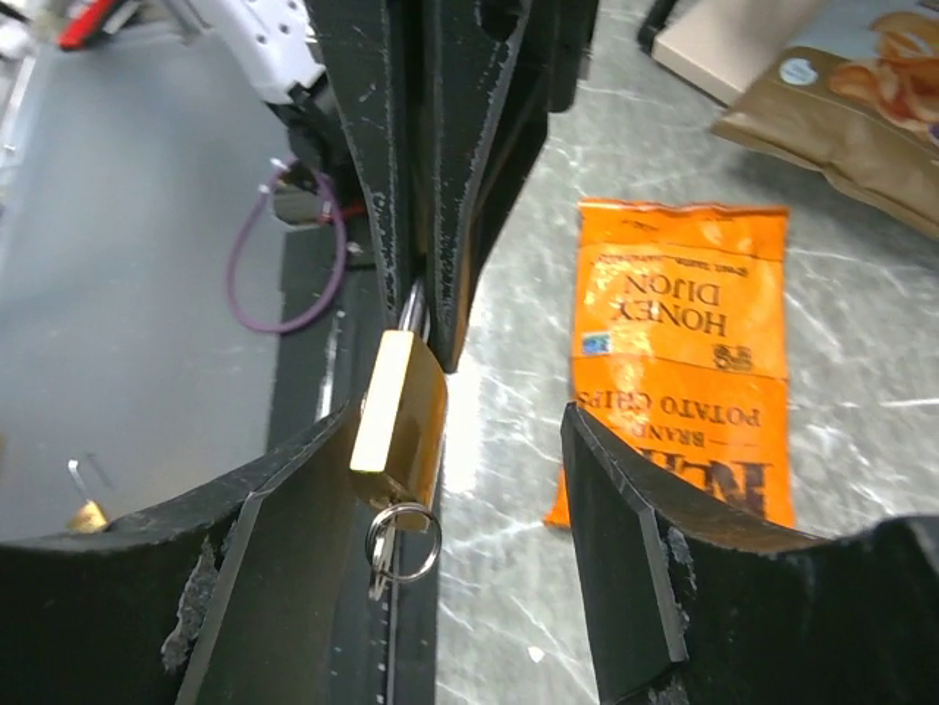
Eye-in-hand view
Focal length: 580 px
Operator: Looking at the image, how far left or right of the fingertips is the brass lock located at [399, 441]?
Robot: Looks like 10 mm left.
